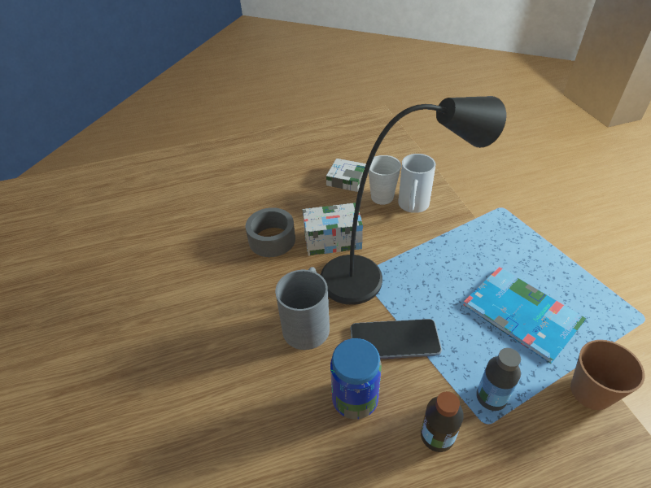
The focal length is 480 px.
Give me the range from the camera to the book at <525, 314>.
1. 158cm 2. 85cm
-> 2.
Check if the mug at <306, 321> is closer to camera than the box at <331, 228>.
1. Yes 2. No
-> 1.
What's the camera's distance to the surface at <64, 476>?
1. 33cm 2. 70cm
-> 2.
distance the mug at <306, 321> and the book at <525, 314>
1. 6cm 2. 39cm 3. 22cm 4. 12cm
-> 2.
